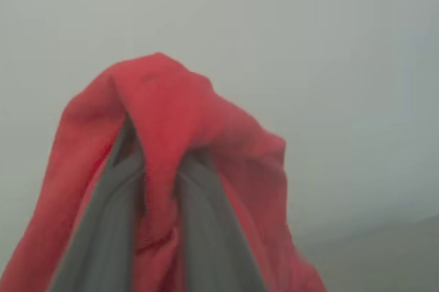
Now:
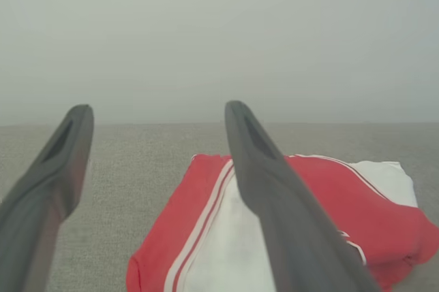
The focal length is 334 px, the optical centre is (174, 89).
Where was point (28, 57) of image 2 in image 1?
out of view
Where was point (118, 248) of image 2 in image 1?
out of view
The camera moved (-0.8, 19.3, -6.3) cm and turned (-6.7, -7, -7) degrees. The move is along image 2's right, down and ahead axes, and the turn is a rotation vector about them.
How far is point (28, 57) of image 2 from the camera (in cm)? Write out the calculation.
In image 1: out of view, so can't triangulate
Estimated depth ≈ 59.4 cm
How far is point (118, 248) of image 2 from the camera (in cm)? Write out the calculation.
In image 1: out of view, so can't triangulate
Estimated depth ≈ 27.8 cm
